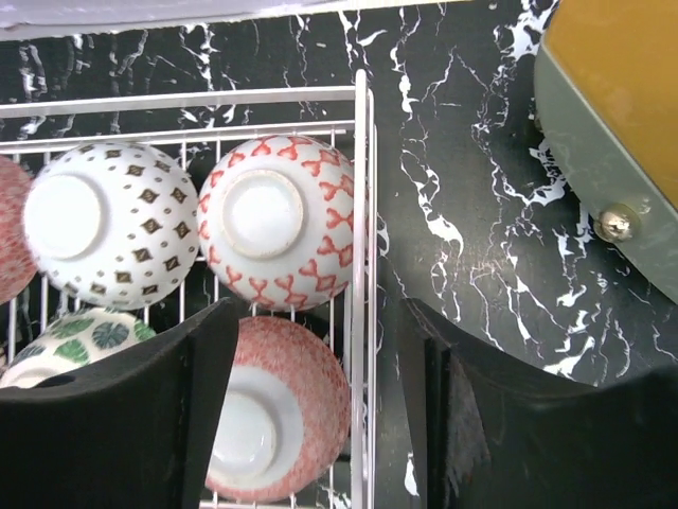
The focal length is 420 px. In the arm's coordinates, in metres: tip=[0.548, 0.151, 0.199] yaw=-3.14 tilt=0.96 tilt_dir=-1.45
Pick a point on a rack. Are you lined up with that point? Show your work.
Rack: at (361, 292)
Spot straight below the gripper: (360, 296)
Offset right in the picture ≈ 0.014 m
Offset up in the picture ≈ 0.004 m
Picture right, in the arm's axes = (cos(yaw), sin(yaw)) = (cos(-3.14), sin(-3.14)) = (-1.000, -0.002)
Picture up, in the arm's axes = (-sin(yaw), cos(yaw)) = (0.002, -1.000)
Move = offset right × picture right + offset up × picture up = 0.014 × (-1.000, -0.002) + 0.004 × (0.002, -1.000) = (-0.014, -0.004) m
Goal = tip + move = (0.548, 0.151) + (-0.014, -0.004) = (0.534, 0.147) m
Distance to move = √((-0.014)² + (-0.004)²) = 0.015 m
Lined up (within 0.02 m)? 0.015 < 0.02, so yes
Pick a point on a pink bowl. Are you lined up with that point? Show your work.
Pink bowl: at (17, 267)
Spot straight below the gripper: (360, 296)
Offset right in the picture ≈ -0.231 m
Offset up in the picture ≈ 0.018 m
Picture right, in the arm's axes = (cos(yaw), sin(yaw)) = (cos(-3.14), sin(-3.14)) = (-1.000, -0.002)
Picture up, in the arm's axes = (-sin(yaw), cos(yaw)) = (0.002, -1.000)
Move = offset right × picture right + offset up × picture up = -0.231 × (-1.000, -0.002) + 0.018 × (0.002, -1.000) = (0.231, -0.018) m
Goal = tip + move = (0.548, 0.151) + (0.231, -0.018) = (0.779, 0.133) m
Distance to move = √(0.231² + (-0.018)²) = 0.232 m
Lined up (within 0.02 m)? 0.232 ≥ 0.02, so no
